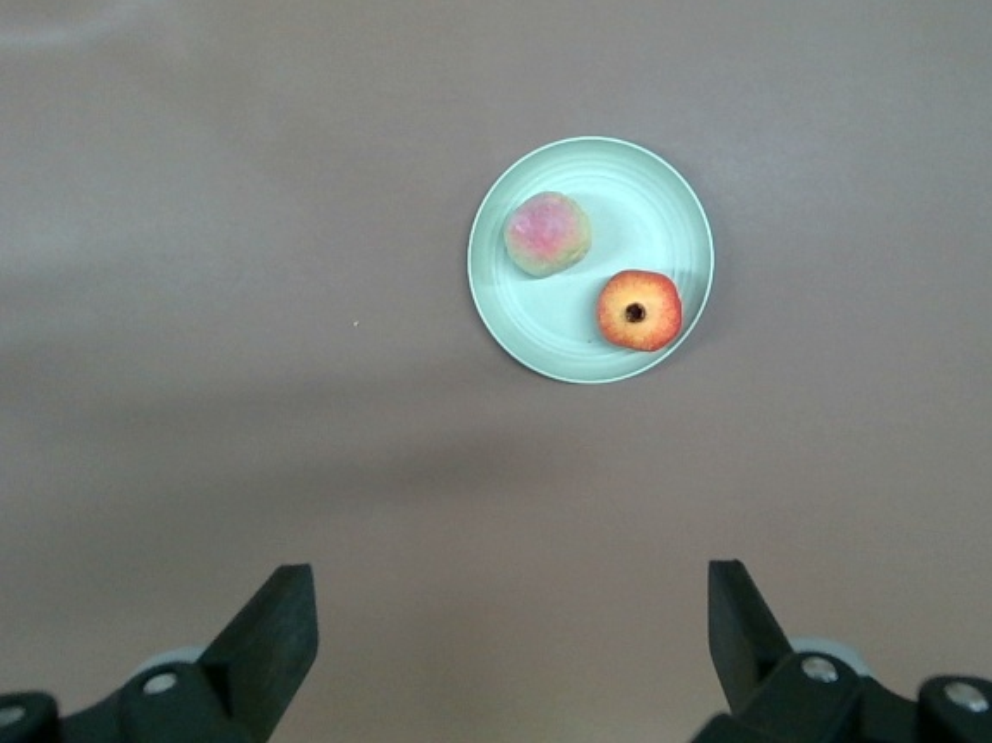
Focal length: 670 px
How does the arm need to move the fingertips, in the gripper frame, to reach the peach-like fruit @ (547, 235) in m? No need to be exact. That's 0.01m right, 0.09m up and 0.42m forward.
How far must the end effector travel sideways and vertically to aim directly at the pomegranate-like fruit @ (637, 309) in m? No need to be exact. 0.08m right and 0.03m up in the end effector's frame.
How far does the hand have to reach forward to get level with the pomegranate-like fruit @ (637, 309) in m? No need to be exact. Approx. 0.42m.
